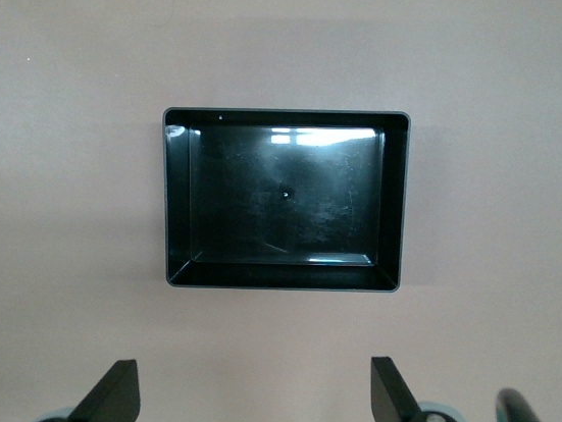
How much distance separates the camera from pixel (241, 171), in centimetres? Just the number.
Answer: 63
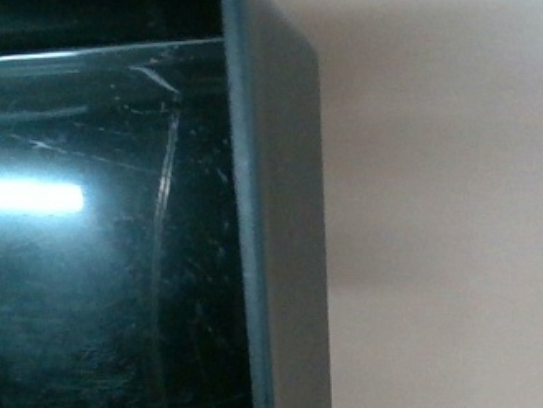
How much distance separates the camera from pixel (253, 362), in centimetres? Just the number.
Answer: 12
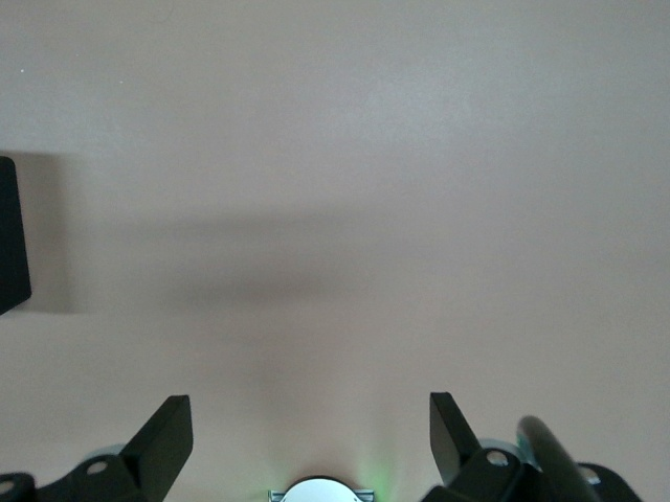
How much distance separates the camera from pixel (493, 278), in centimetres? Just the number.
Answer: 62
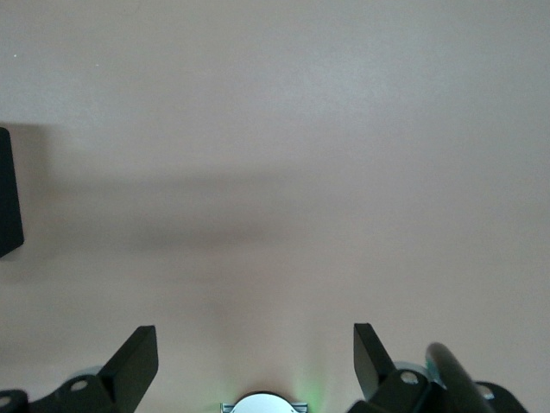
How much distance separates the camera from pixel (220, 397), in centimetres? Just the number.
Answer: 73
